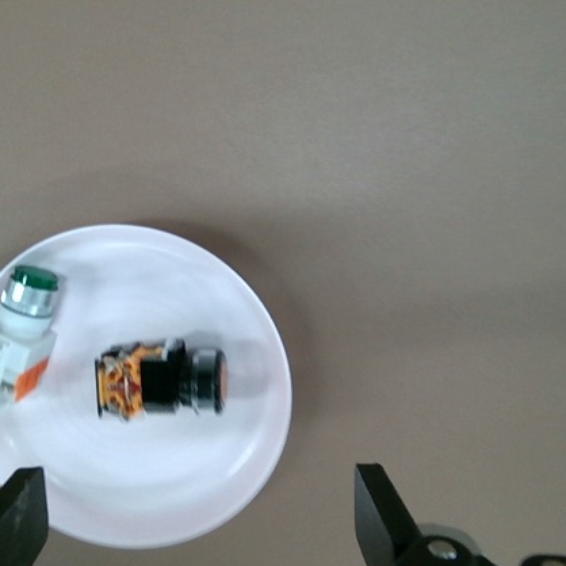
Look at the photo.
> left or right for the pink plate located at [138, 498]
left
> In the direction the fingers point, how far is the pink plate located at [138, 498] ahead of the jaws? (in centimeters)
around 13.8 centimeters
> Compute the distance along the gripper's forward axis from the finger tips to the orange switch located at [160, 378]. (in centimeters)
around 10.7 centimeters
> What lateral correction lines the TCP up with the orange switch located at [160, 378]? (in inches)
left: 1.0 inches
